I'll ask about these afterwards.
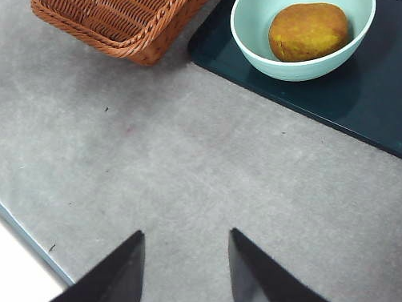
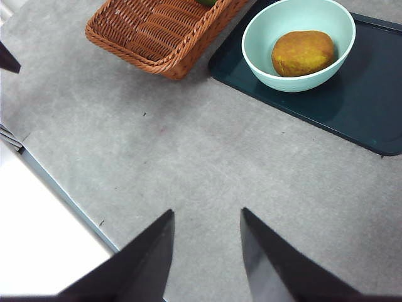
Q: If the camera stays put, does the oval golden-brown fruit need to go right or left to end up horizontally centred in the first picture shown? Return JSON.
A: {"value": "left"}
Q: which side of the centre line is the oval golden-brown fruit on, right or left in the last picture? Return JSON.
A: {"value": "right"}
